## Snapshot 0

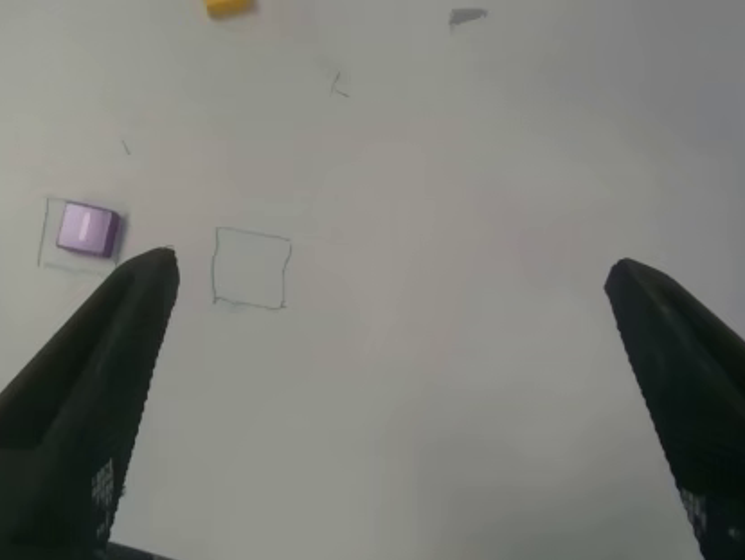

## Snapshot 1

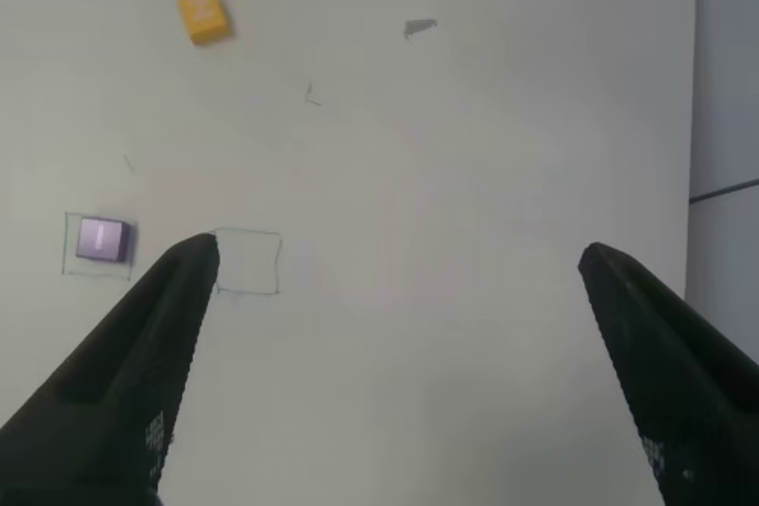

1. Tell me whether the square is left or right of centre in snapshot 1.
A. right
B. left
B. left
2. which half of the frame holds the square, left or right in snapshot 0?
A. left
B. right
A. left
